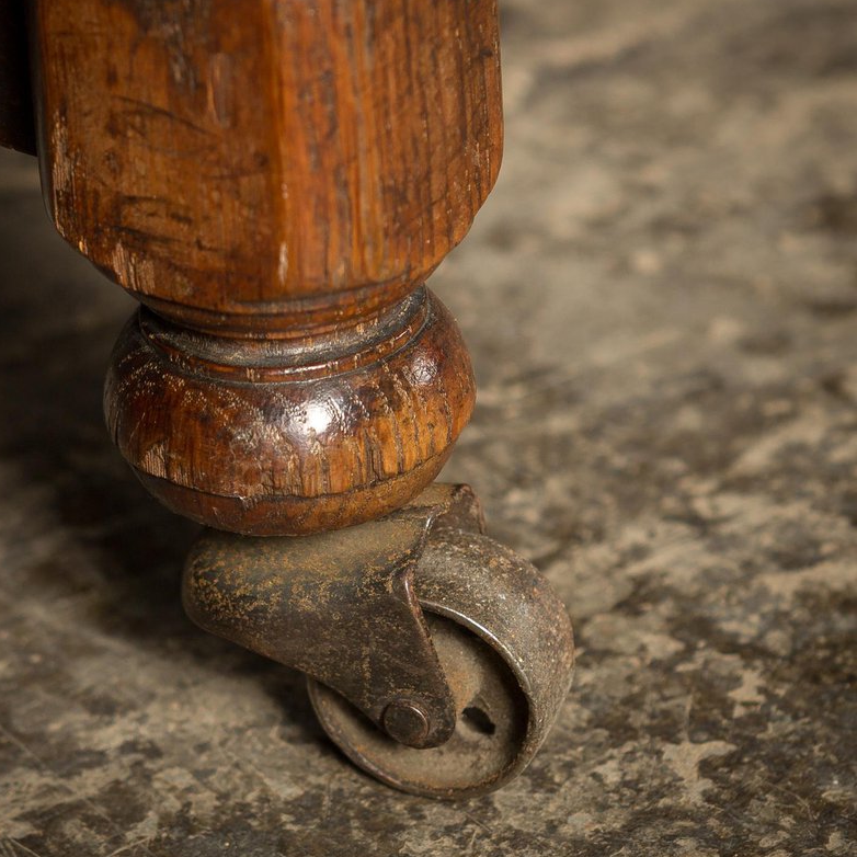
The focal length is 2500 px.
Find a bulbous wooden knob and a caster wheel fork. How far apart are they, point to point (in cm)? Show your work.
Bulbous wooden knob: pixel (292, 418), depth ≈ 41.1 cm
Caster wheel fork: pixel (400, 639), depth ≈ 43.3 cm
Difference in the image plane ≈ 4.3 cm
Depth difference = 43.3 − 41.1 = 2.2 cm
Straight-line distance = √(difference in the image plane² + depth difference²) = √(4.3² + 2.2²) = 4.8 cm
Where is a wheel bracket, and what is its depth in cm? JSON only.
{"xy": [341, 607], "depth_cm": 43.5}
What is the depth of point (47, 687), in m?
0.498
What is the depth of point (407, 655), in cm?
43.4
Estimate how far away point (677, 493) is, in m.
0.545
